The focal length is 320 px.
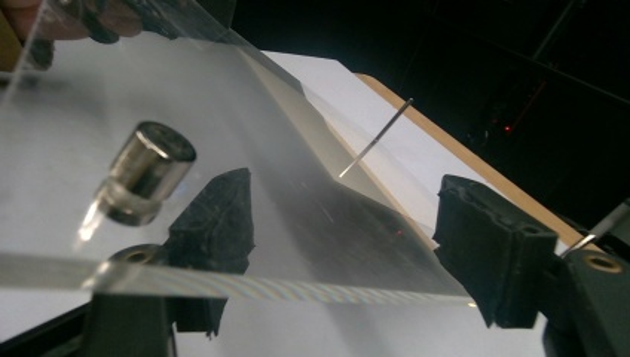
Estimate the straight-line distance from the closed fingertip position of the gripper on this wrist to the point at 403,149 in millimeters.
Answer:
329

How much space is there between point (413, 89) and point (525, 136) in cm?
66.1

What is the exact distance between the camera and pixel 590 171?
148.6cm

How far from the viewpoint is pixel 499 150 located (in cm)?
181.0

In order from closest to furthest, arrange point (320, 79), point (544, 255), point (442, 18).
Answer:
point (544, 255) → point (320, 79) → point (442, 18)

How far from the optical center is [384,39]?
1367mm

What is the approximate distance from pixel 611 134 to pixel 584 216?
1.299 ft

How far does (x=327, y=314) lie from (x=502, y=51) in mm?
1191

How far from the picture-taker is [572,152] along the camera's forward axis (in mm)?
1497

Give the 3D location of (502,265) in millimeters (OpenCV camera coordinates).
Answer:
(40, 19, 69)

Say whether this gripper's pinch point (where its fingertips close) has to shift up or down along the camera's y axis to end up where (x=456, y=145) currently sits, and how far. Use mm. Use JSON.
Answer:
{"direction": "up", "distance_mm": 62}

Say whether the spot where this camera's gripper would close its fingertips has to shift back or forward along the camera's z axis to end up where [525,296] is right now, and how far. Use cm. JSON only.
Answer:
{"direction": "back", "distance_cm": 4.5}

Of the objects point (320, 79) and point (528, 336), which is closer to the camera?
point (528, 336)

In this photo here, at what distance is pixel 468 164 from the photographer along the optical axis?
19.33 inches

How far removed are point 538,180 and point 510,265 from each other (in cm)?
189.8

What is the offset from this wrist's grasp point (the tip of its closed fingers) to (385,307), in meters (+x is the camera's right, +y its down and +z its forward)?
(0.039, 0.080, 0.105)

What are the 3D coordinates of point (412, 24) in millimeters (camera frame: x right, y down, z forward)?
(420, -658, 1377)

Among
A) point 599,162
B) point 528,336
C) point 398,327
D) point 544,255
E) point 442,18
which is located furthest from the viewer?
point 599,162

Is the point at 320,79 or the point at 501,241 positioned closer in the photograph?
the point at 501,241

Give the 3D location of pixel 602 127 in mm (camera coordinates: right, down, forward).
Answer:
(1266, -224, 1409)

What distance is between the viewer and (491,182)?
0.466 metres

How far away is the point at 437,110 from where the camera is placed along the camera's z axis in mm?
1702

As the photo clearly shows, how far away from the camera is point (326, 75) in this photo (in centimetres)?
56.8

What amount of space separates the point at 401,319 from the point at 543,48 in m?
1.906

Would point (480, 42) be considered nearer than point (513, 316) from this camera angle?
No

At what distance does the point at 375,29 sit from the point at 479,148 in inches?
38.38

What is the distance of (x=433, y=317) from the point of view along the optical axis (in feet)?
0.729
